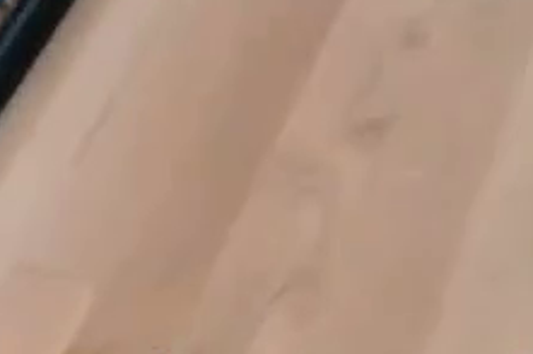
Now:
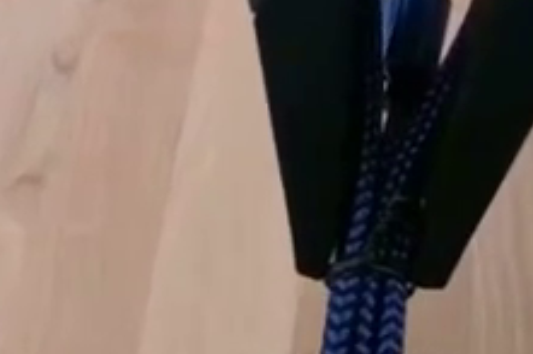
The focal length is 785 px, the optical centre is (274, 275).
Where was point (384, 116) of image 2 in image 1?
moved
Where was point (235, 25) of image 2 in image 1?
out of view
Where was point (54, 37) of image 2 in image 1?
[406, 15]
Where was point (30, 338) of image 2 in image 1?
[360, 249]
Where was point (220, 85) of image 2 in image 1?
out of view
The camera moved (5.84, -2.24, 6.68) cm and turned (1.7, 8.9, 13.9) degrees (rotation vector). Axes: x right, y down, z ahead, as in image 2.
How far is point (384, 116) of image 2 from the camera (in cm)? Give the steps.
In image 1: it moved, so can't triangulate
Depth by eye ≈ 10.5 cm
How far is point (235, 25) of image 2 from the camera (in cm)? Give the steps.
In image 1: out of view, so can't triangulate
Depth by eye ≈ 27.1 cm
